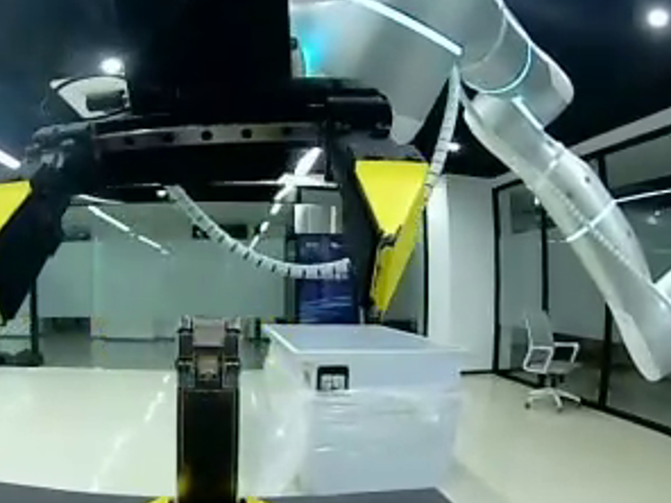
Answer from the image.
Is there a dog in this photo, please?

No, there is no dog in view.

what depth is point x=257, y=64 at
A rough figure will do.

around 19cm

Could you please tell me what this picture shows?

It shows a view past black and yellow gripper parts and a pale robot arm towards a white box in a bright room with glass walls.

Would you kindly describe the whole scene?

Black gripper parts with yellow tips fill much of the upper view, and a smooth, pale robot arm extends down the right side. A white box partly wrapped in clear plastic stands in the middle, with a dark upright part in front of it. Behind them is an indoor space with a glossy pale floor, glass partitions, ceiling lights and a white office chair.

